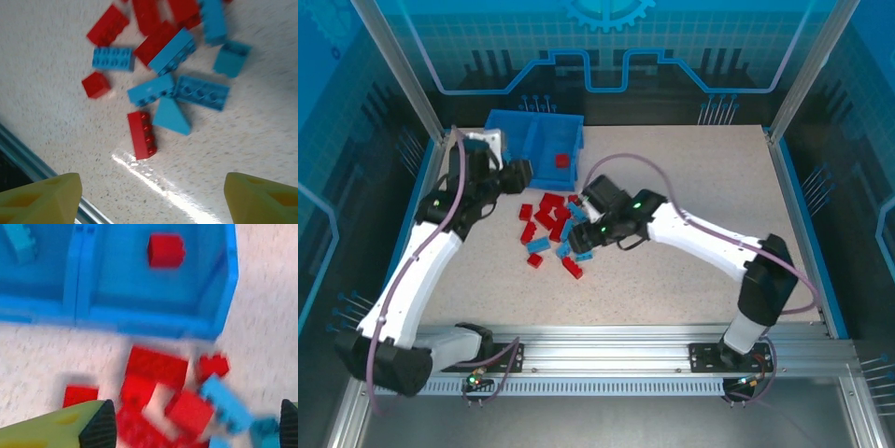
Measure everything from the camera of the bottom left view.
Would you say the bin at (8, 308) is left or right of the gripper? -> Left
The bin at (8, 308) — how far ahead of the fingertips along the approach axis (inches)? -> ~9 in
